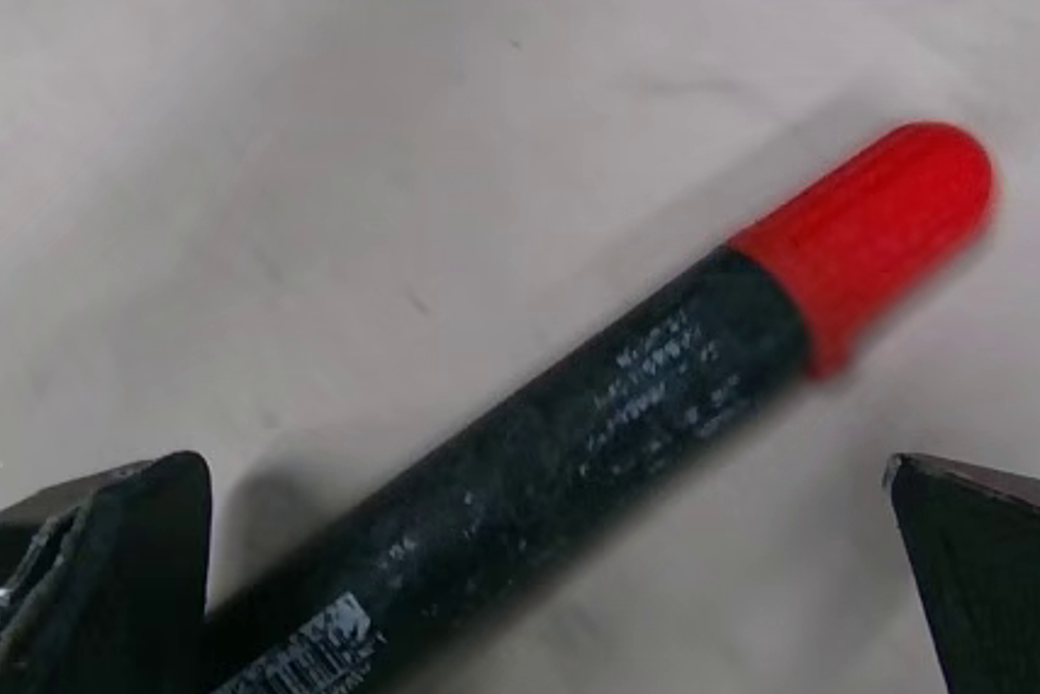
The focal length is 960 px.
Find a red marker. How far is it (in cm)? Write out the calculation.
Pixel: (595, 432)
Endpoints: (514, 394), (607, 525)
Size in pixels = √((607 - 514)² + (525 - 394)²) = 161 px
Physical size ≈ 1.7 cm
Depth = focal length · physical size / size in pixels = 960 · 1.7 / 161 = 10.1 cm
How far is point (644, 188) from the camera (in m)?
0.118
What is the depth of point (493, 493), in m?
0.096
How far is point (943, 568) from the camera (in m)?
0.086
